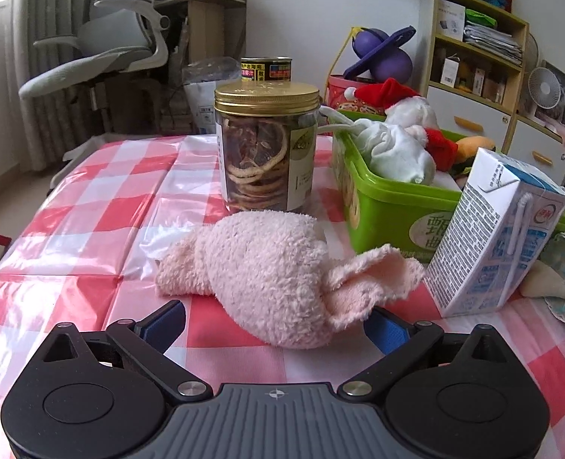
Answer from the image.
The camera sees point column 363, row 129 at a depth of 22.5 centimetres.
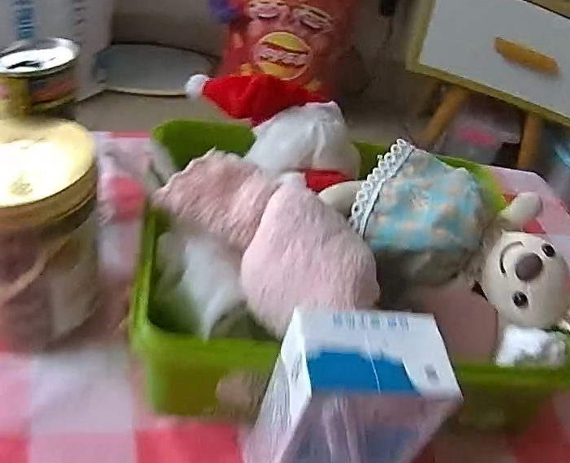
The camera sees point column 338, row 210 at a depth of 33.6 centimetres.
